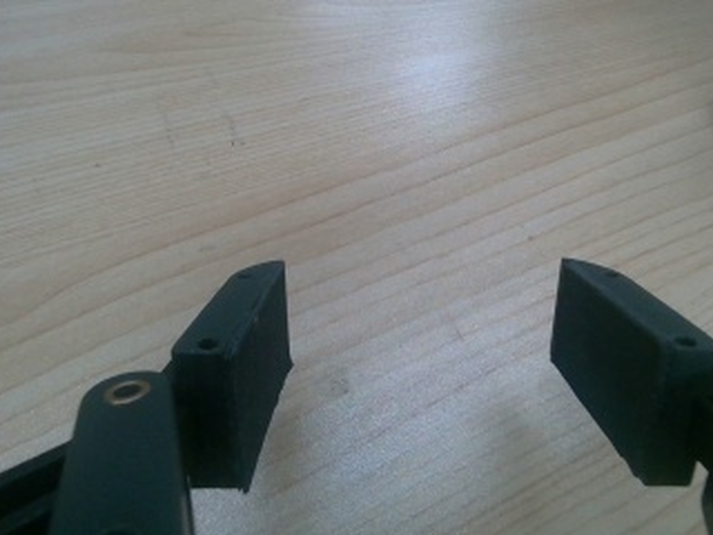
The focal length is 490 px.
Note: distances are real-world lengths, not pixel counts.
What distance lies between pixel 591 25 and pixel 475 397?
0.186 metres

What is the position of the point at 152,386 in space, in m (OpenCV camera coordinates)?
(-0.028, 0.016, 0.067)

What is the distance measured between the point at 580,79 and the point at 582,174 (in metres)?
0.054

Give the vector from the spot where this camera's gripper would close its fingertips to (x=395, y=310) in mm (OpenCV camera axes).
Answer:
(-3, 4, 20)

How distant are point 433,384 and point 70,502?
8.7 centimetres

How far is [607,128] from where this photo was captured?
175 millimetres

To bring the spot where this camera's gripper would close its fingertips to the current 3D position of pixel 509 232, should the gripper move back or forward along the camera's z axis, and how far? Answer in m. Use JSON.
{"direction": "forward", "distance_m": 0.035}

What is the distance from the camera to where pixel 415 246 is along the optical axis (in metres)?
0.145

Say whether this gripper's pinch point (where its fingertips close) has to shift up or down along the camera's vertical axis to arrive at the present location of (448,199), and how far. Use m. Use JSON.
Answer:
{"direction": "up", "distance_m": 0.029}

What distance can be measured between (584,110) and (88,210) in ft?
0.580

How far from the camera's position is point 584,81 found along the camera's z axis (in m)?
0.190

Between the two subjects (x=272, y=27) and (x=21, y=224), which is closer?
(x=21, y=224)

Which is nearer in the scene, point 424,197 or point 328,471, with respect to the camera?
point 328,471

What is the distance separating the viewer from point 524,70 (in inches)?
7.61

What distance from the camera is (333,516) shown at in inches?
4.14

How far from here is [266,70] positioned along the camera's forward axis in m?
0.190

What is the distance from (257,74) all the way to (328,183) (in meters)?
0.064

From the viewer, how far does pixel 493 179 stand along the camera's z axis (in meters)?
0.160

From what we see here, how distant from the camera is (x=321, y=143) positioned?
16.8 centimetres

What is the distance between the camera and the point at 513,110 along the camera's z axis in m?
0.180

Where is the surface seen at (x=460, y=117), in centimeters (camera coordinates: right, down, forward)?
(3.8, -5.5, 17.7)

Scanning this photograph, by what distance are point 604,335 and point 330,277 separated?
7.6cm

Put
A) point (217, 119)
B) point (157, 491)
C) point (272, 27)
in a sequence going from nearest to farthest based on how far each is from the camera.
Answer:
1. point (157, 491)
2. point (217, 119)
3. point (272, 27)

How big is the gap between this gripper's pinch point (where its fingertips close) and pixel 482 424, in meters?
0.035

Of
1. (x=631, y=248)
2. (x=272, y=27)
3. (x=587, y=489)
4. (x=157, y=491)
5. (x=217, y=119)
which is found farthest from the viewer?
(x=272, y=27)

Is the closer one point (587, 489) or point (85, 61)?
point (587, 489)

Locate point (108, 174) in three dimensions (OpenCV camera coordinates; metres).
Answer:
(-0.080, -0.030, 0.158)
